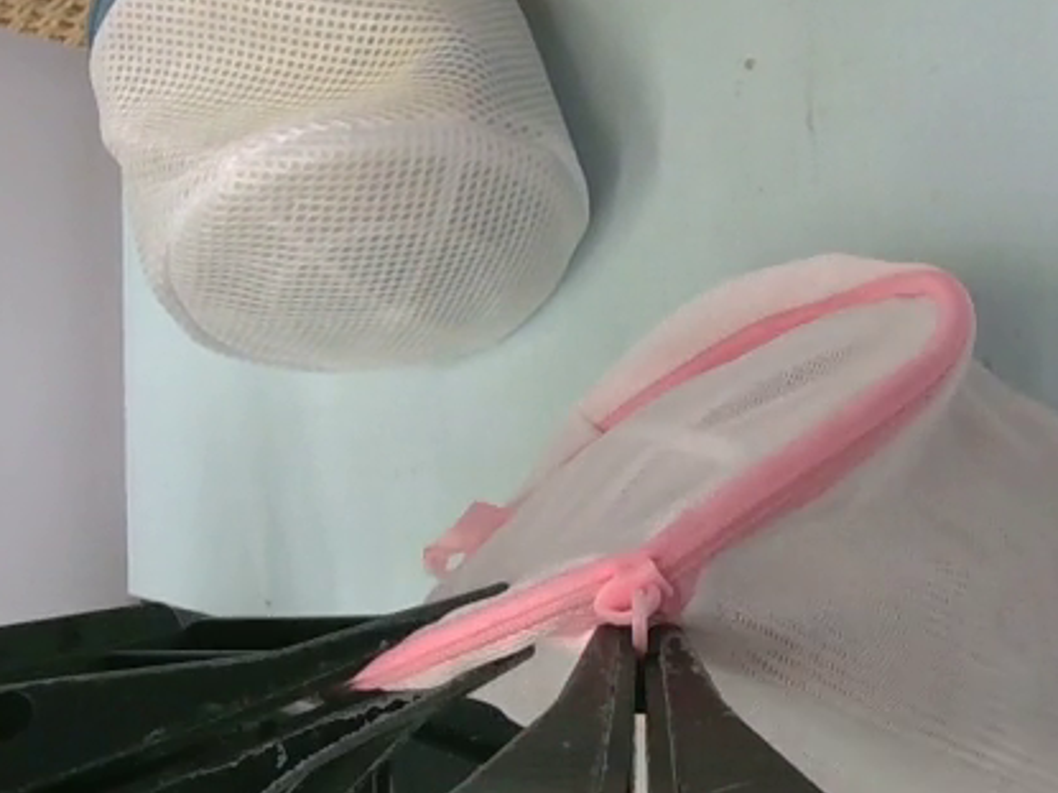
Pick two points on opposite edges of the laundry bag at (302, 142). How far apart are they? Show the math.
Real size: about 17.2 cm
Opposite edges: (105, 142), (569, 142)
Size in pixels = 569 - 105 = 464 px
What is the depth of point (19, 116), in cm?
71.5
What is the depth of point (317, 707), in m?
0.165
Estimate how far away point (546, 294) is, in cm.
41.5
